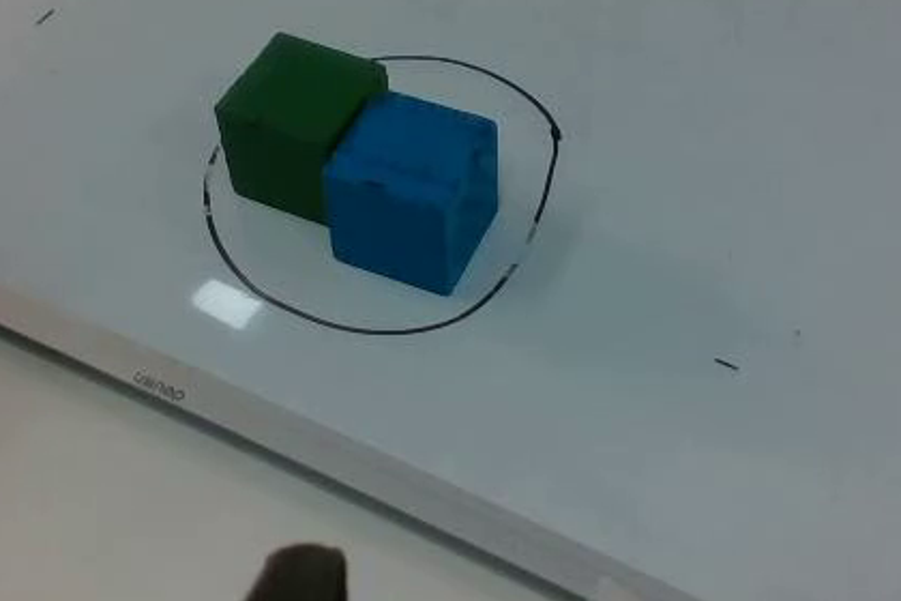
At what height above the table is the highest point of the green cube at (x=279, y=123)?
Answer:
approx. 54 mm
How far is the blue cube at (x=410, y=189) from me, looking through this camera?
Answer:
approx. 459 mm
